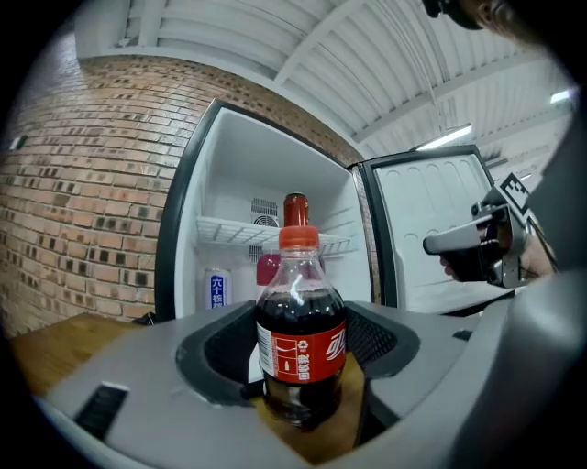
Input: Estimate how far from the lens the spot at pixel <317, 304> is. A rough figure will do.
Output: 0.09 metres.
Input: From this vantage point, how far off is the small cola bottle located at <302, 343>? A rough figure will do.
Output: 0.08 metres.
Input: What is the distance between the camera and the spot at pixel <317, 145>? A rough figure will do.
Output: 1.11 metres.
